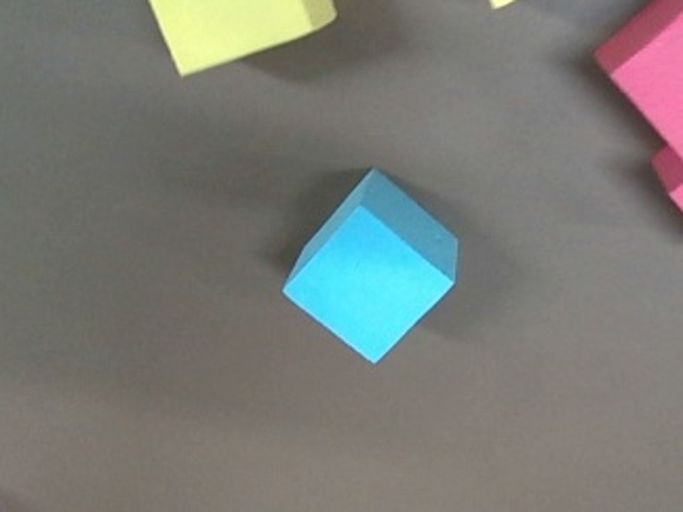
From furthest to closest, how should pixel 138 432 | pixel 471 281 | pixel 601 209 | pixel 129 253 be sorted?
pixel 138 432, pixel 129 253, pixel 471 281, pixel 601 209

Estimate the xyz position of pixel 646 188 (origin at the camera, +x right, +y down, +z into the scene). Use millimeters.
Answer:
(156, -35, 405)

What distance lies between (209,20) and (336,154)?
102 mm

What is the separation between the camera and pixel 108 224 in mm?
467

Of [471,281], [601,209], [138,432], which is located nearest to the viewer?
[601,209]

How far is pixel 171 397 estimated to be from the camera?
0.505 m

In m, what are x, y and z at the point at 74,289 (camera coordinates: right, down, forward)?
(-0.151, 0.020, 0.487)

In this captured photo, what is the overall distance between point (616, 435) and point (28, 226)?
35.6 centimetres

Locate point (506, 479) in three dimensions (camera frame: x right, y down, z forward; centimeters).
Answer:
(10.1, 13.7, 48.7)

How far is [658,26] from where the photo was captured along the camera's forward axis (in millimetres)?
331

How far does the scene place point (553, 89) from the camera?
1.299ft

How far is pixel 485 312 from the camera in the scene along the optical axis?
447mm

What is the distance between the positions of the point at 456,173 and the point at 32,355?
0.914ft

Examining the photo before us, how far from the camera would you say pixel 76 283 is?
48.5 centimetres

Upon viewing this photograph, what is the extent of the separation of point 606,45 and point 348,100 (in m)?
0.129

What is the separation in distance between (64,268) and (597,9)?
0.321 meters

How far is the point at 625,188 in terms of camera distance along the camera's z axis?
40.7 centimetres

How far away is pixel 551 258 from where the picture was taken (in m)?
0.428

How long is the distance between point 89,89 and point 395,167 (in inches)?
6.39

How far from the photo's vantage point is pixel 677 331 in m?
0.431

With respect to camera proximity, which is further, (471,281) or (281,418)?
(281,418)

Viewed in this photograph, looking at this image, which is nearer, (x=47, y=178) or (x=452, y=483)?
(x=47, y=178)
